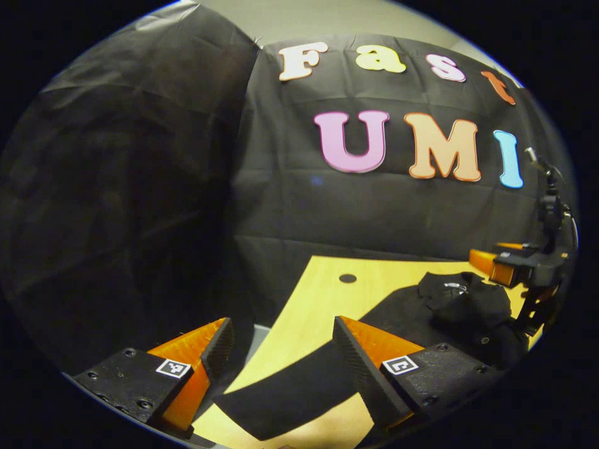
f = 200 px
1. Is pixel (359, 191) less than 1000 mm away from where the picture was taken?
Yes
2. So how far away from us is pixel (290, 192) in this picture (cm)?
Pixel (290, 192) sits about 83.0 cm away.
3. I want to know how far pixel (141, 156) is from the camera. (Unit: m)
I'd estimate 0.298 m.
